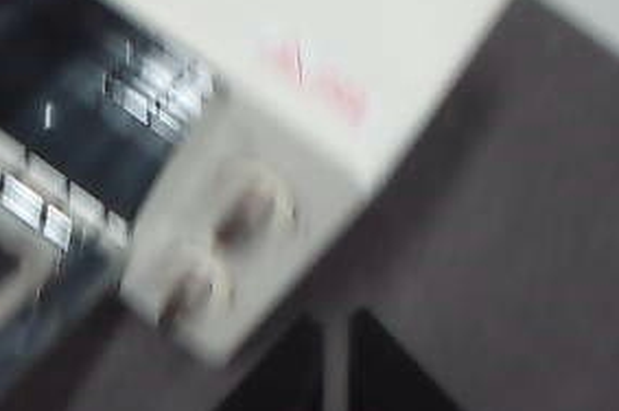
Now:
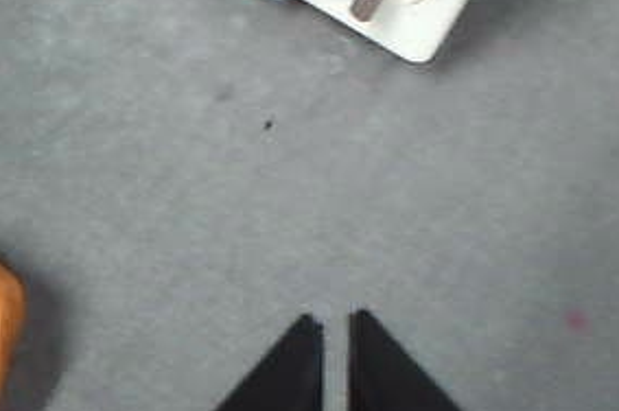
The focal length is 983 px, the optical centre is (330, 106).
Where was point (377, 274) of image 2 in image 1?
out of view
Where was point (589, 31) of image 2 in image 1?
hidden
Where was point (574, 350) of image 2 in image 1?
out of view
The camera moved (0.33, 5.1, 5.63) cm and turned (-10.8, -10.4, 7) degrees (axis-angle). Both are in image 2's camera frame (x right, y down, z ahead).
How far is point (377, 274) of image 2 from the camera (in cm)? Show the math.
Match in image 1: out of view, so can't triangulate
Depth by eye ≈ 42.2 cm
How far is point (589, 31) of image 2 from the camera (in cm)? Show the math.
Match in image 1: hidden, so can't triangulate
Depth by eye ≈ 50.8 cm
